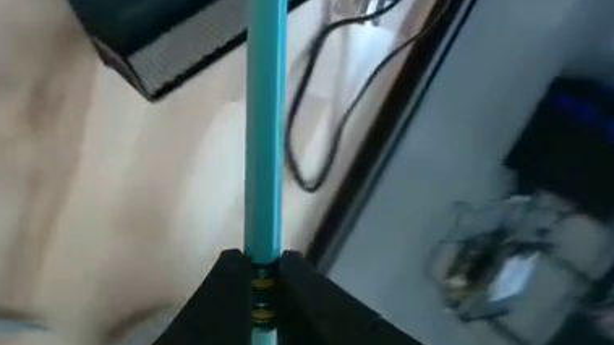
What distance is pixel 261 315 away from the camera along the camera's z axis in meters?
0.10

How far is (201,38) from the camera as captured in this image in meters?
0.23

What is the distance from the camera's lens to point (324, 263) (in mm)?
430

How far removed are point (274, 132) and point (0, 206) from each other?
212mm

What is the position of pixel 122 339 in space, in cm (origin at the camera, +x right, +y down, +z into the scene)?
(-12.4, 11.2, 33.6)

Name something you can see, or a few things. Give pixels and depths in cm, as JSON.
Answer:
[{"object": "teal pen", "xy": [266, 72], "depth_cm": 9.5}]

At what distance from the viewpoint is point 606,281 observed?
356.5 centimetres

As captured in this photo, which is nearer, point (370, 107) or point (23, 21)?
point (23, 21)

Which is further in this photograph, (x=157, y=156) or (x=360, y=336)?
(x=157, y=156)

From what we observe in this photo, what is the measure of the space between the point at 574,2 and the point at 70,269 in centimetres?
233.6

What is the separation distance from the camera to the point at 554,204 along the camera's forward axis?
2.84m

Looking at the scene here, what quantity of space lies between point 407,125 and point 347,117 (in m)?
0.05

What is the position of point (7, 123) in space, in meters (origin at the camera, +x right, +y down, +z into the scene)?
(-0.140, -0.023, 0.228)

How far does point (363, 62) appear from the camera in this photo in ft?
1.18

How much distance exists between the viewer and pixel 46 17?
216 millimetres

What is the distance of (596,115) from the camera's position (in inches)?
94.90

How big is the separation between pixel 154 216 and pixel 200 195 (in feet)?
0.10

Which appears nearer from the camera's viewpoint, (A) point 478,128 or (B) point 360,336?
(B) point 360,336
